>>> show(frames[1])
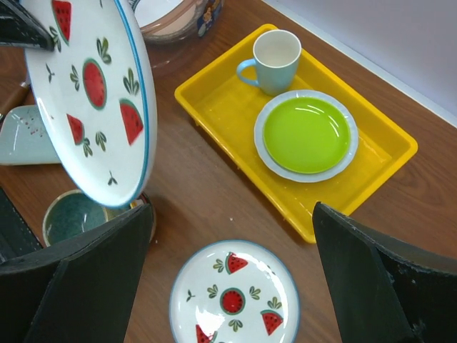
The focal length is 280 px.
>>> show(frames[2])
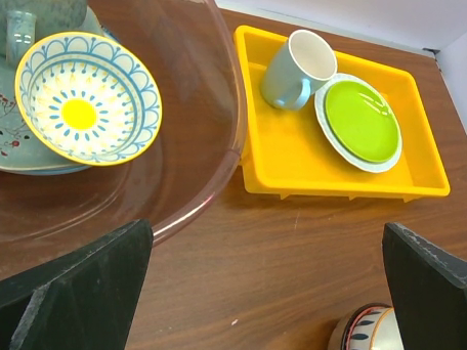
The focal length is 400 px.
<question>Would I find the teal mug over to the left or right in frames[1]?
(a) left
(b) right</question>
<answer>a</answer>
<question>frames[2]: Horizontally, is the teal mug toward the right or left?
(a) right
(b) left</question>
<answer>a</answer>
